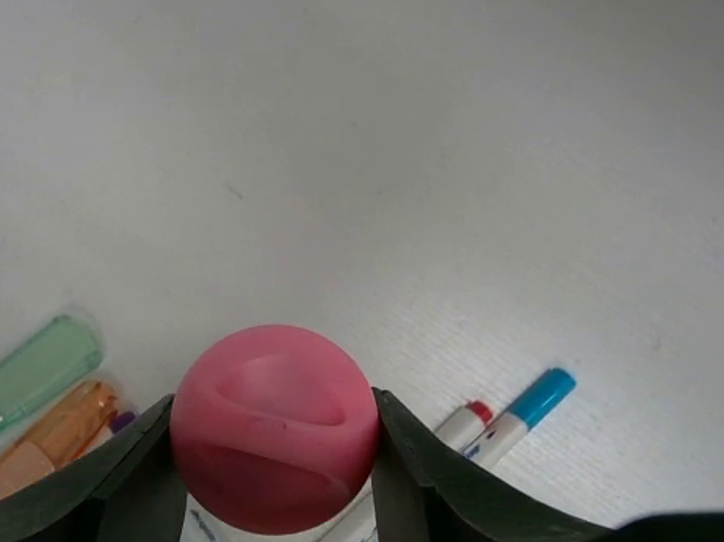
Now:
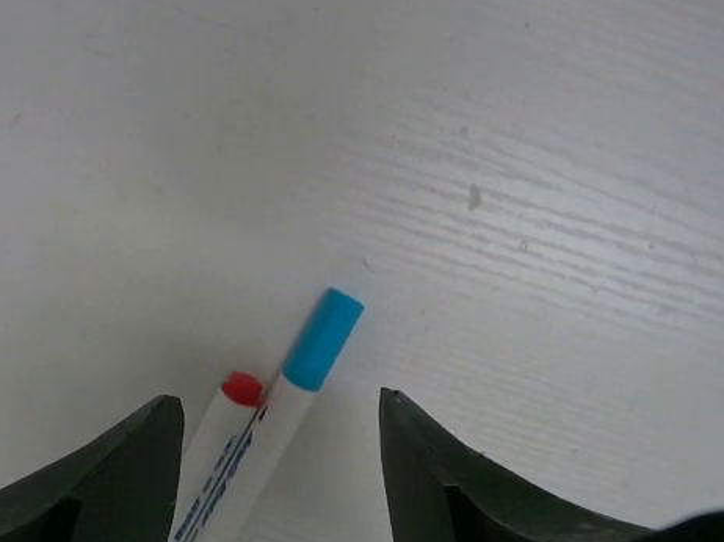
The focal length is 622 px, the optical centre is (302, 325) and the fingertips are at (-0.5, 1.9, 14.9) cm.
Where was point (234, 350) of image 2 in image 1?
[481, 385]
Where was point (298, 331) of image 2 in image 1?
[527, 387]
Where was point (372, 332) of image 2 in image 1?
[573, 405]
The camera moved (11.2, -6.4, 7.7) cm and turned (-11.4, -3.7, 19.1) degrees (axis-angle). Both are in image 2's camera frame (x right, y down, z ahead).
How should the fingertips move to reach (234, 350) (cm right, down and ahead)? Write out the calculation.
In image 1: (481, 385)
Lens distortion: small
Without the rotation = (481, 385) rotated by (11.4, 3.7, -19.1) degrees = (516, 192)
Parallax in x = 516 - 234 = 282 px
Pixels from centre = 516 - 302 = 214 px
Depth = (focal length * move right - pixels from centre * move ahead) / parallax = (622 * 11.2 - 214 * 7.7) / 282 = (6966.4 - 1647.8) / 282 = 5318.6 / 282 = 18.9 cm
Right of the camera = (x - centre x) * depth / focal length = (234 - 302) * 18.9 / 622 = -2.1 cm
Down from the camera = (y - centre y) * depth / focal length = (350 - 325) * 18.9 / 622 = 0.8 cm
Offset = (right, down, depth) - fingertips = (-2.1, 0.8, 18.9) - (-0.5, 1.9, 14.9) = (-1.6, -1.1, 4.0) cm
Would closing now pinch that exact spot? no
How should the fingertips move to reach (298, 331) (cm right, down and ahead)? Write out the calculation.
In image 1: (527, 387)
Lens distortion: small
Without the rotation = (527, 387) rotated by (11.4, 3.7, -19.1) degrees = (563, 178)
Parallax in x = 563 - 298 = 265 px
Pixels from centre = 563 - 302 = 261 px
Depth = (focal length * move right - pixels from centre * move ahead) / parallax = (622 * 11.2 - 261 * 7.7) / 265 = (6966.4 - 2009.7) / 265 = 4956.7 / 265 = 18.7 cm
Right of the camera = (x - centre x) * depth / focal length = (298 - 302) * 18.7 / 622 = -0.1 cm
Down from the camera = (y - centre y) * depth / focal length = (331 - 325) * 18.7 / 622 = 0.2 cm
Offset = (right, down, depth) - fingertips = (-0.1, 0.2, 18.7) - (-0.5, 1.9, 14.9) = (0.4, -1.7, 3.8) cm
Would closing now pinch that exact spot? no
